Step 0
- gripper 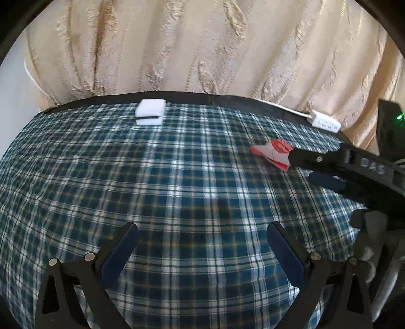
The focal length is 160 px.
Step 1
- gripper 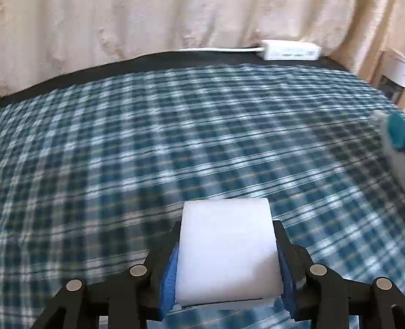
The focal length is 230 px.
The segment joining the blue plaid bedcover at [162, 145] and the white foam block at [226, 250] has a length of 17.7 cm.
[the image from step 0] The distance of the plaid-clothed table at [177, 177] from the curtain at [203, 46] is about 29.6 cm.
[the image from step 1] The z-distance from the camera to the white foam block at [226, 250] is 9.5 cm.
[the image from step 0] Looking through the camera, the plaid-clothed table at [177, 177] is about 17.8 cm away.
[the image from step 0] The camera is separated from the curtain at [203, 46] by 25.0 cm.
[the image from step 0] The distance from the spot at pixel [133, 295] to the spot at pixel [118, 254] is 5.8 cm.
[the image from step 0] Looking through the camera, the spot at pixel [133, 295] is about 9.1 cm away.
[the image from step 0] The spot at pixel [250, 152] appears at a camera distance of 22.8 cm.
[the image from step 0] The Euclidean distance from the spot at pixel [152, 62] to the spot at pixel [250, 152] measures 28.3 cm.
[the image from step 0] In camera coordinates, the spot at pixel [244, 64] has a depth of 28.7 cm.
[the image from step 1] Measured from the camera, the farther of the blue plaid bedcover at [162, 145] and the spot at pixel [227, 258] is the blue plaid bedcover at [162, 145].
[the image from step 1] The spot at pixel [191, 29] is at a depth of 41.1 cm.
